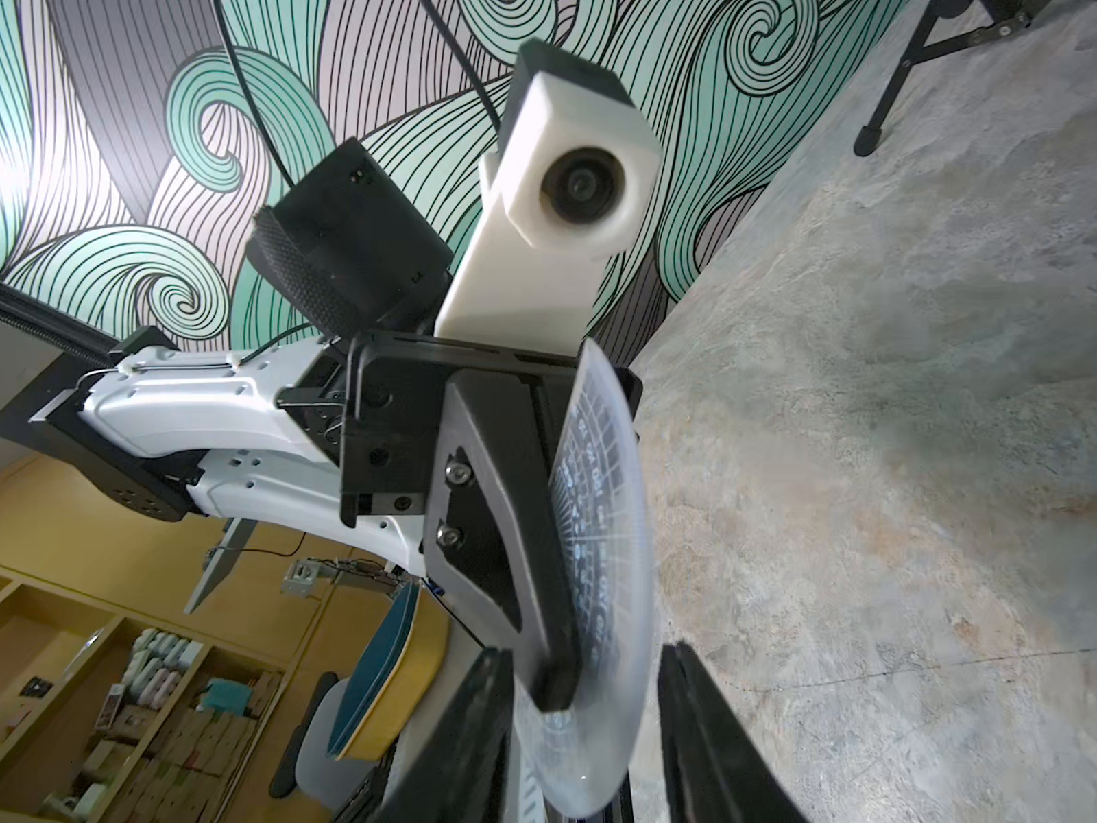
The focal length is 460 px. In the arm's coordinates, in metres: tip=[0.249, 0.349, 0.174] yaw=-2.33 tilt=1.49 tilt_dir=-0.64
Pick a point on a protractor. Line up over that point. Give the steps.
Protractor: at (609, 498)
Where the gripper would land: (579, 669)
Error right in the image: about 0.030 m
Error up in the image: about 0.013 m
Image right, in the arm's axes = (cos(yaw), sin(yaw)) = (cos(-2.33), sin(-2.33)) = (-0.688, -0.725)
Image up, in the arm's axes = (-sin(yaw), cos(yaw)) = (0.725, -0.688)
Move = error right * image right + error up * image up = 0.030 * (-0.688, -0.725) + 0.013 * (0.725, -0.688) = (-0.011, -0.031) m
New position = tip + move = (0.249, 0.349) + (-0.011, -0.031) = (0.238, 0.318) m
Distance to move = sqrt((-0.011)^2 + (-0.031)^2) = 0.033 m
Lined up to begin with (within 0.02 m)? 0.033 >= 0.02, so no
